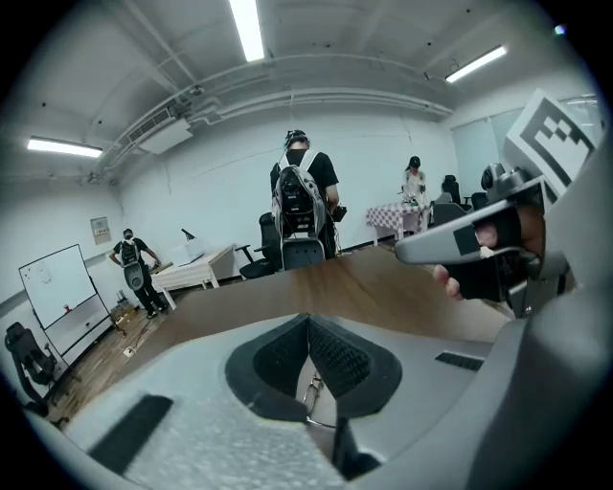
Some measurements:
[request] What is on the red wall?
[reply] The walls are white rather than red, and a small framed picture hangs on the left one.
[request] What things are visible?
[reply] Gripper, tables, people, backpacks, whiteboard, office chairs, ceiling lights
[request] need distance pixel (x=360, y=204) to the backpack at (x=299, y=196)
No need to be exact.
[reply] Somewhere around 2.0 meters.
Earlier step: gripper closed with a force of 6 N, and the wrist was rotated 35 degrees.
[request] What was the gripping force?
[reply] 6 N
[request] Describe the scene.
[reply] A gripper's dark jaws fill the foreground over a brown wooden tabletop, with a hand holding another gripper-like device at the right. Behind it, three people stand at or near tables in a white-walled room. There are also office chairs, a whiteboard and bright ceiling lights.
